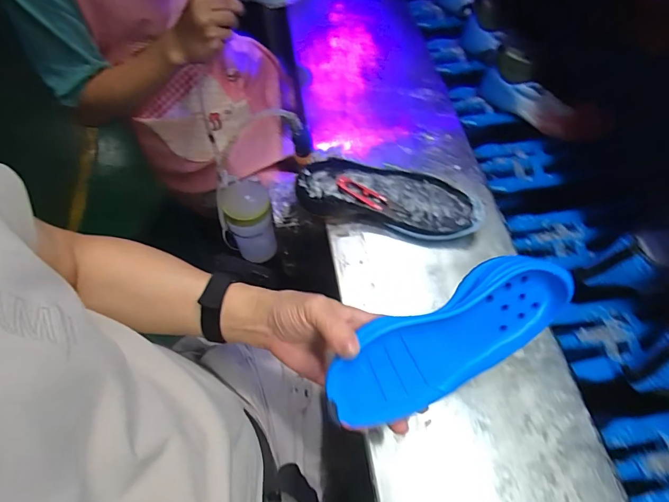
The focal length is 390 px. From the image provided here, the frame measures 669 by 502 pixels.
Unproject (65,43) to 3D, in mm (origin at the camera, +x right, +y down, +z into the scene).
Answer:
(-405, -312, 593)

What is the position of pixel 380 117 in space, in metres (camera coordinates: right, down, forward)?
(0.075, -0.214, 0.636)

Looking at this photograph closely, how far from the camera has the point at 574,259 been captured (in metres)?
0.543

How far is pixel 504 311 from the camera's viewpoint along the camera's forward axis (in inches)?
14.33

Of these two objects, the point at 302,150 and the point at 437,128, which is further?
the point at 437,128

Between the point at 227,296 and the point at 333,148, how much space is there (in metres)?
0.299

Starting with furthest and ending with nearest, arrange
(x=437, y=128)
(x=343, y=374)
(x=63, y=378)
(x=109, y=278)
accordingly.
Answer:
1. (x=437, y=128)
2. (x=109, y=278)
3. (x=343, y=374)
4. (x=63, y=378)

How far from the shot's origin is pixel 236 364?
51.7cm

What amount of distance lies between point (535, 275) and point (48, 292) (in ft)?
1.242

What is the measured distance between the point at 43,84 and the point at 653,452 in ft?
3.184

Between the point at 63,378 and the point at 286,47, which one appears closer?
the point at 63,378

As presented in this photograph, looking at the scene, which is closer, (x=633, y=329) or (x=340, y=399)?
(x=340, y=399)

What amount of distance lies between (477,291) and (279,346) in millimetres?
194

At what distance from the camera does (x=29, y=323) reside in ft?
0.738

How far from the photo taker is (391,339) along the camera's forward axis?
33.7 cm

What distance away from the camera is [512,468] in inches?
15.43

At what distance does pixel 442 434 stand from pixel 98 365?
1.072 feet

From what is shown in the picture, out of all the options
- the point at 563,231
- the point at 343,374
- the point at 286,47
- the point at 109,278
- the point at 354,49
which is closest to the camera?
the point at 343,374

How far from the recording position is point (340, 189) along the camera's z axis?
1.751 feet

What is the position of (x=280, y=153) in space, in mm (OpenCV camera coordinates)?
(-113, -205, 833)

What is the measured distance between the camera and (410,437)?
40.9 cm

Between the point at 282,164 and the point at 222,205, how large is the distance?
0.275 m

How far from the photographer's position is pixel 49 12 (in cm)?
56.7
